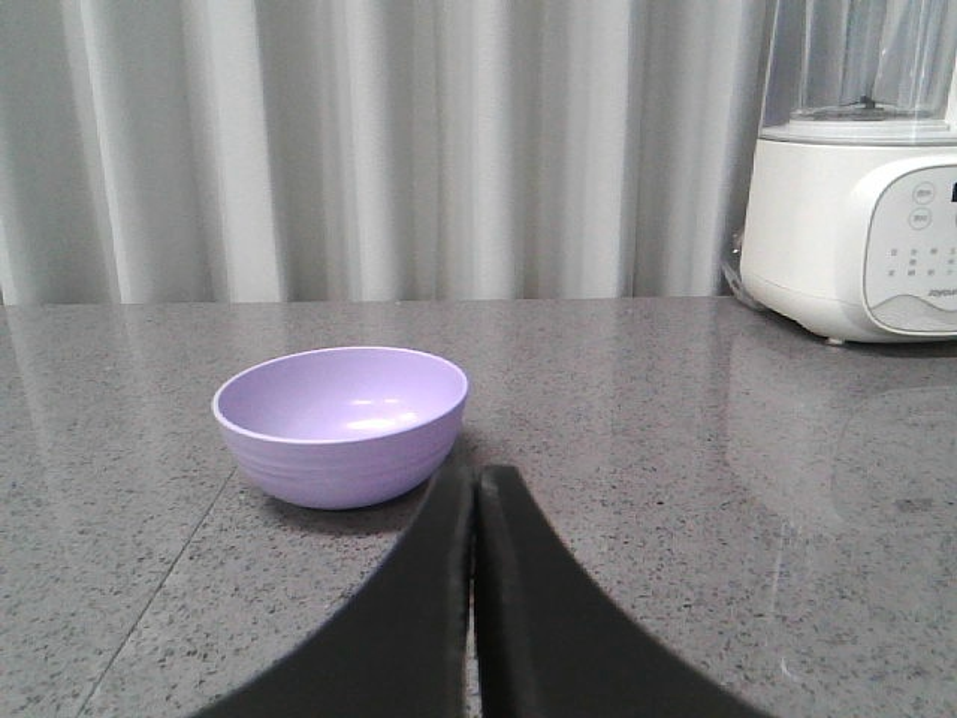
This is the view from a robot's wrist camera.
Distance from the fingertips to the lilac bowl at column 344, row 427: 343 mm.
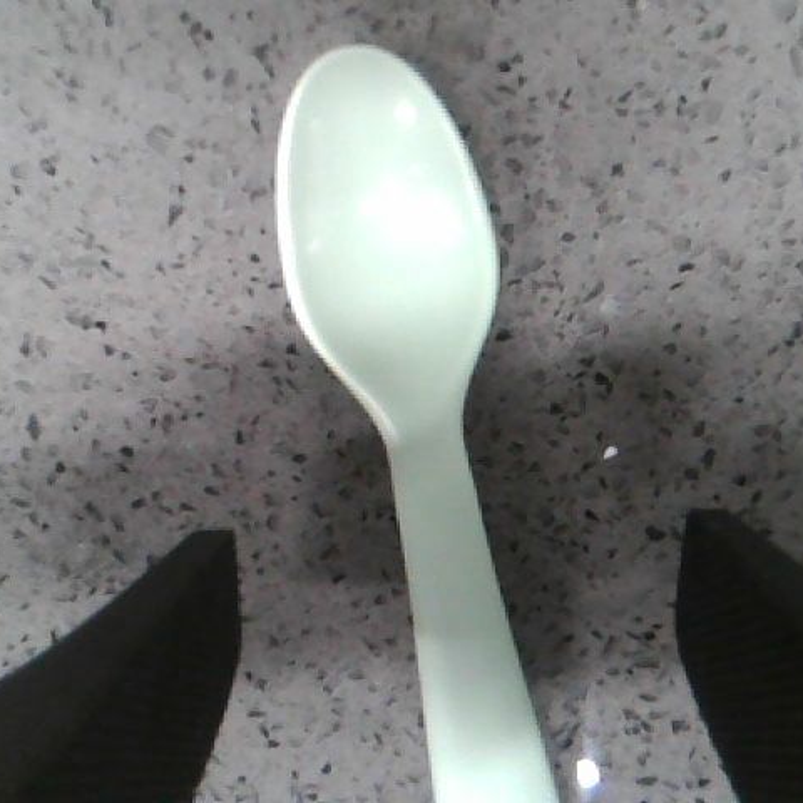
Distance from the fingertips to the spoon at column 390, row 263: 49 mm.
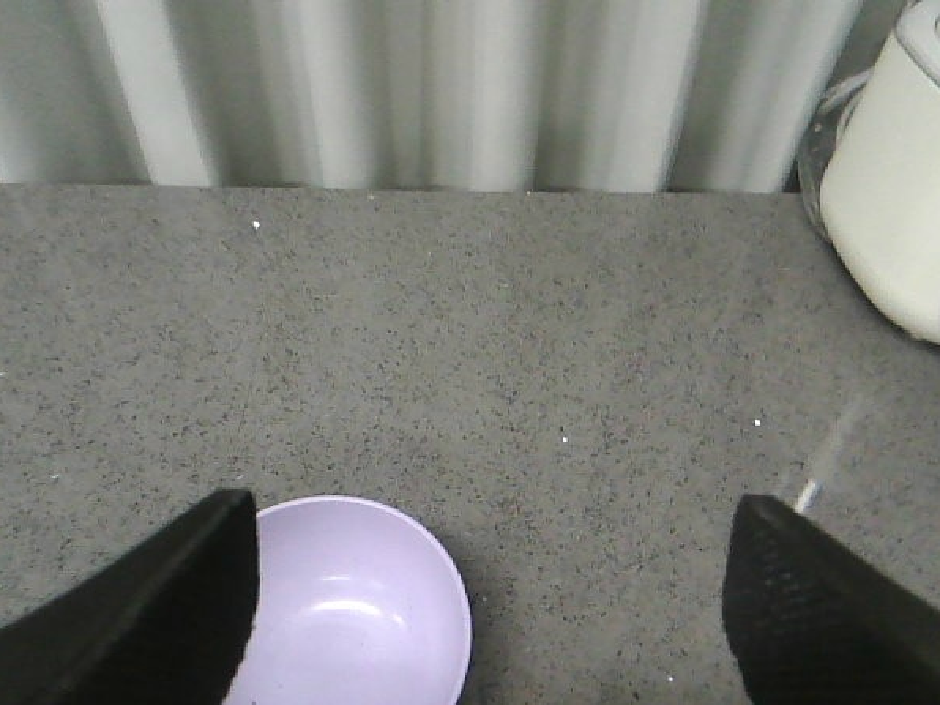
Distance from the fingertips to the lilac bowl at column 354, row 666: 285 mm.
